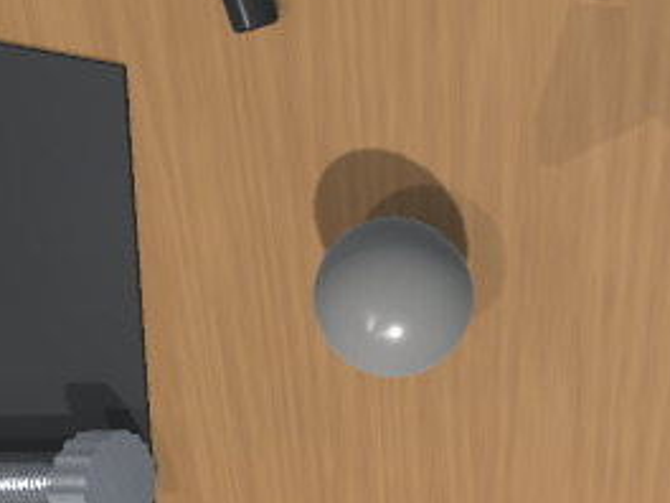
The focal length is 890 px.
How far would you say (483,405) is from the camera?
267 mm

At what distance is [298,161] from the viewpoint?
10.11 inches

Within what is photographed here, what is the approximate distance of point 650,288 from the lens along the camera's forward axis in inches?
9.17

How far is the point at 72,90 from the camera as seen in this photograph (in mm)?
272

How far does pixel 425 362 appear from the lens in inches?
8.90

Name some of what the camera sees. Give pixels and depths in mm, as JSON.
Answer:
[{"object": "ball", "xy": [392, 295], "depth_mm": 217}, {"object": "bolt", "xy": [82, 478], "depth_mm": 291}]

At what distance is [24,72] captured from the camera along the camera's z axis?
0.276 metres

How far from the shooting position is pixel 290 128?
0.832 feet

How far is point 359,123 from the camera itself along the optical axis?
0.245m
